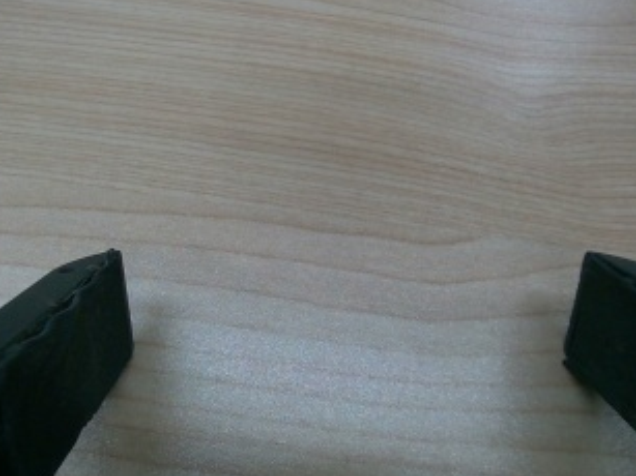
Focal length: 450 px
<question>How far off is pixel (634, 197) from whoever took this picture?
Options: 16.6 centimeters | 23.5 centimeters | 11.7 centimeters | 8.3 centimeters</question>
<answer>11.7 centimeters</answer>
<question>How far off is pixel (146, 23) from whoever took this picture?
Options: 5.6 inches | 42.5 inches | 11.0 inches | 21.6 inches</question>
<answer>5.6 inches</answer>
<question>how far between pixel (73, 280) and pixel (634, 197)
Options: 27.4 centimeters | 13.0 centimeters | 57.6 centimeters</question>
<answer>13.0 centimeters</answer>
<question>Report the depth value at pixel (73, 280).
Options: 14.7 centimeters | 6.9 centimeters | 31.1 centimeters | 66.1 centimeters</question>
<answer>6.9 centimeters</answer>
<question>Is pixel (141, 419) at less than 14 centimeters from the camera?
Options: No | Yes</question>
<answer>Yes</answer>
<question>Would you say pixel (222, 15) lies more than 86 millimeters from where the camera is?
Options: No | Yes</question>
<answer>Yes</answer>
